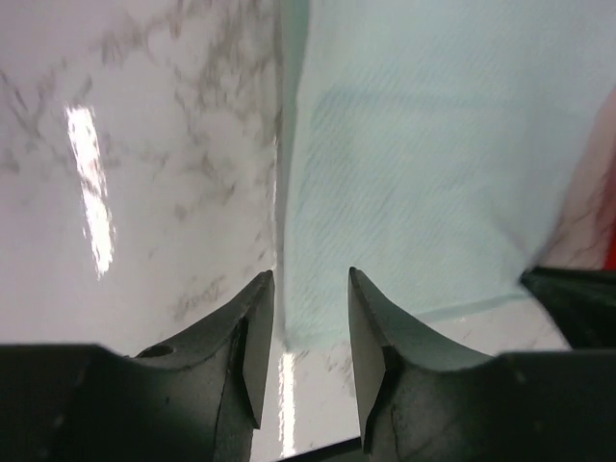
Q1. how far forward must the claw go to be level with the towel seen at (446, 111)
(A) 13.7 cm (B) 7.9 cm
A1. A

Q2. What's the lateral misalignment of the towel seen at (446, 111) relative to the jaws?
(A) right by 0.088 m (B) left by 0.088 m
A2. A

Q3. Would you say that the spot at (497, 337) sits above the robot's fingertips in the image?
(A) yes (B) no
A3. B

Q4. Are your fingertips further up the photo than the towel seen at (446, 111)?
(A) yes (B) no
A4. B

